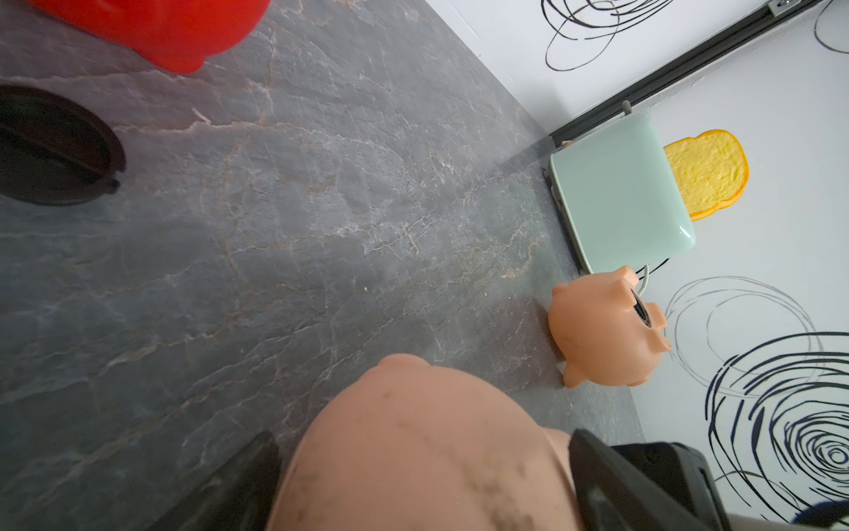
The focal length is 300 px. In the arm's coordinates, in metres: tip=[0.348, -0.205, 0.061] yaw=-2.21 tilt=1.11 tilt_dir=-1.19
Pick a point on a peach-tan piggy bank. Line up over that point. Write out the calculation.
Peach-tan piggy bank: at (611, 341)
Where the gripper would land: (422, 436)
Error right in the image ~ 0.270 m
Error up in the image ~ 0.062 m
Image right, in the arm's axes = (cos(yaw), sin(yaw)) = (cos(-2.21), sin(-2.21)) = (-0.597, -0.803)
Image up, in the arm's axes = (-sin(yaw), cos(yaw)) = (0.803, -0.597)
Move = error right * image right + error up * image up = 0.270 * (-0.597, -0.803) + 0.062 * (0.803, -0.597) = (-0.111, -0.254) m
Goal = tip + move = (0.348, -0.205) + (-0.111, -0.254) = (0.237, -0.459) m
Length of the move = sqrt((-0.111)**2 + (-0.254)**2) = 0.277 m
Lined up already (within 0.02 m)? 0.277 >= 0.02, so no
